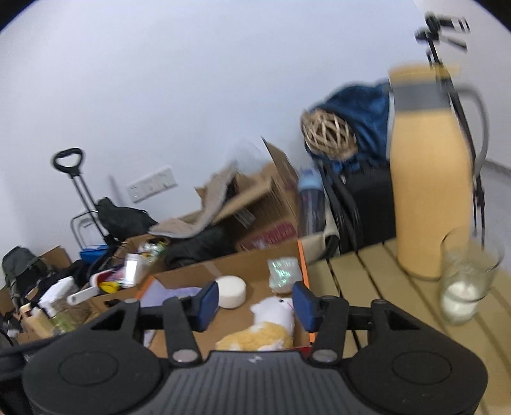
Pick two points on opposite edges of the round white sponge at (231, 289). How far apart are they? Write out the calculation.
Physical size ≈ 6.1 cm
Edges: (229, 275), (234, 308)
Size in pixels = √((234 - 229)² + (308 - 275)²) = 33 px
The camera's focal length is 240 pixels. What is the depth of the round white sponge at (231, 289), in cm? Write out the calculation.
Distance from the camera = focal length × physical size / size in pixels = 240 × 6.1 / 33 = 44.4 cm
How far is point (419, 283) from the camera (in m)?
0.300
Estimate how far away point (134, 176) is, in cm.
96.8
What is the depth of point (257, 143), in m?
0.894
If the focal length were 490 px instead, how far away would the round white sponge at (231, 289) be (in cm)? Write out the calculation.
Distance from the camera = focal length × physical size / size in pixels = 490 × 6.1 / 33 = 90.6 cm
